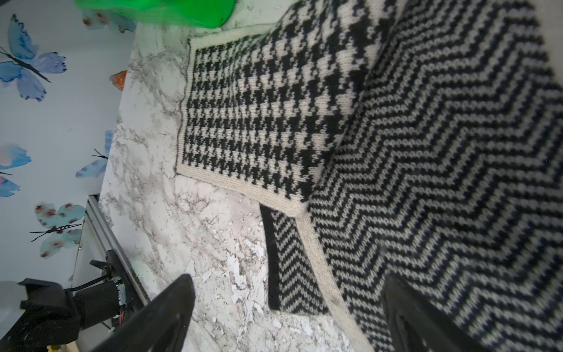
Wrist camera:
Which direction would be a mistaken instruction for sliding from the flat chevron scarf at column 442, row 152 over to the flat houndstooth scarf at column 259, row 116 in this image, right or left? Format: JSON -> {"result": "right"}
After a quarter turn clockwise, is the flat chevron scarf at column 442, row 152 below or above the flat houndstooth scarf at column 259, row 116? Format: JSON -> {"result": "below"}
